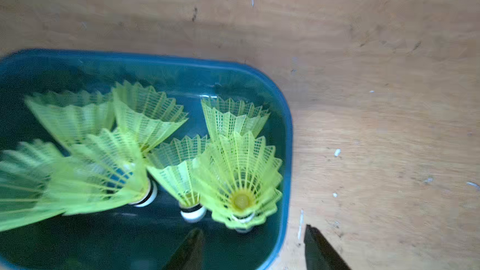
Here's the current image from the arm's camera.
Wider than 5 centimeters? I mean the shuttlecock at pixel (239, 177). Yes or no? yes
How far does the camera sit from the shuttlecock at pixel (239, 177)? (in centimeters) 14.5 centimeters
